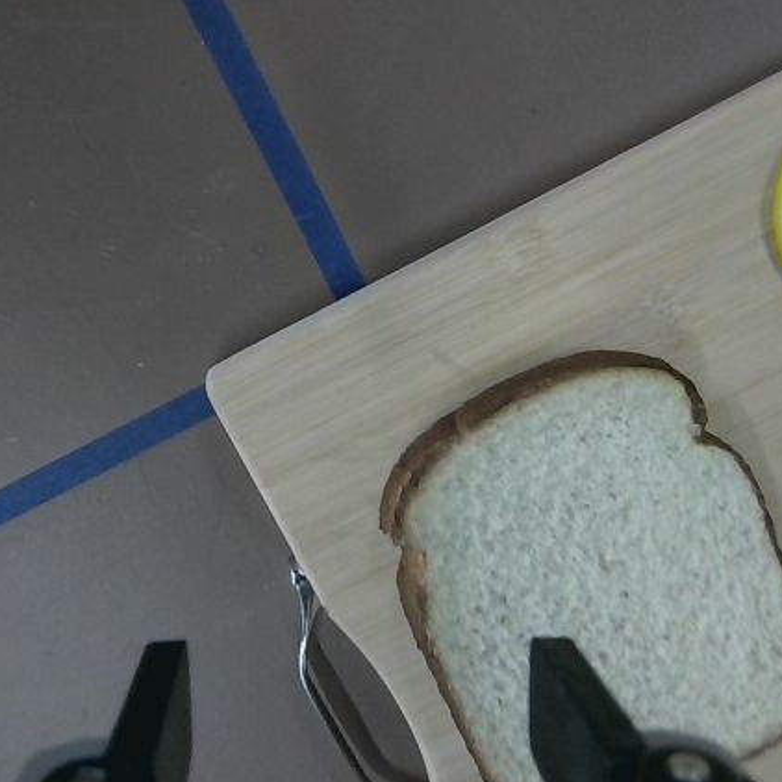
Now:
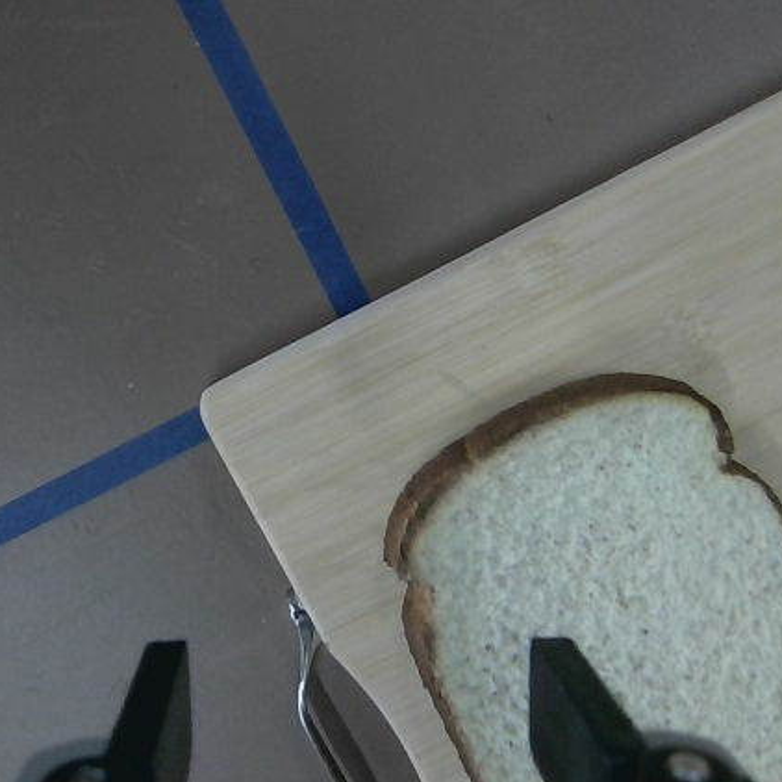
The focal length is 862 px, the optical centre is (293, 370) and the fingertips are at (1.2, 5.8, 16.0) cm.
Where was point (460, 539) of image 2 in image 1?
[451, 507]
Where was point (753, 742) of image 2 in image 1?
[728, 699]
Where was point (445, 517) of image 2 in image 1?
[437, 486]
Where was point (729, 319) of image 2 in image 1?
[704, 300]
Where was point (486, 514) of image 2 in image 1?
[475, 483]
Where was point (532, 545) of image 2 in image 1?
[519, 512]
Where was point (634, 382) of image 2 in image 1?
[614, 359]
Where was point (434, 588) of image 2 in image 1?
[426, 553]
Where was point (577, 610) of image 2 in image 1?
[561, 574]
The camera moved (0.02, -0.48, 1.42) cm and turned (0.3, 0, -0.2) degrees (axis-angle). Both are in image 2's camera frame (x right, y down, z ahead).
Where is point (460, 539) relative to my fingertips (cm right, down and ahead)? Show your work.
In image 1: (451, 507)
Lens distortion: small
Corrected for the turn = (451, 507) rotated by (-0.3, 0, 0.2) degrees = (451, 512)
Parallax in y = 512 − 539 = -27 px
Pixels from centre = 512 − 370 = 142 px
Depth = (focal length × move down − pixels from centre × move ahead) / parallax = (862 × (-0.48) − 142 × 1.42) / (-27) = (-413.76 − 201.64) / (-27) = -615.4 / (-27) = 22.8 cm
Right of the camera = (x − centre x) × depth / focal length = (460 − 293) × 22.8 / 862 = 4.4 cm
Down from the camera = (y − centre y) × depth / focal length = (539 − 370) × 22.8 / 862 = 4.5 cm
From the fingertips = (right, down, depth) − fingertips = (4.4, 4.5, 22.8) − (1.2, 5.8, 16.0) = (3.2, -1.3, 6.8) cm
Is that point where the fingertips would close? no
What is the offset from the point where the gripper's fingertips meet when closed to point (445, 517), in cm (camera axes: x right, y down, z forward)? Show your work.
In image 1: (437, 486)
Lens distortion: small
Corrected for the turn = (437, 486) rotated by (-0.3, 0, 0.2) degrees = (437, 491)
Parallax in y = 491 − 517 = -26 px
Pixels from centre = 491 − 370 = 121 px
Depth = (focal length × move down − pixels from centre × move ahead) / parallax = (862 × (-0.48) − 121 × 1.42) / (-26) = (-413.76 − 171.82) / (-26) = -585.58 / (-26) = 22.5 cm
Right of the camera = (x − centre x) × depth / focal length = (445 − 293) × 22.5 / 862 = 4.0 cm
Down from the camera = (y − centre y) × depth / focal length = (517 − 370) × 22.5 / 862 = 3.8 cm
From the fingertips = (right, down, depth) − fingertips = (4.0, 3.8, 22.5) − (1.2, 5.8, 16.0) = (2.8, -2.0, 6.5) cm
Is that point where the fingertips would close? no
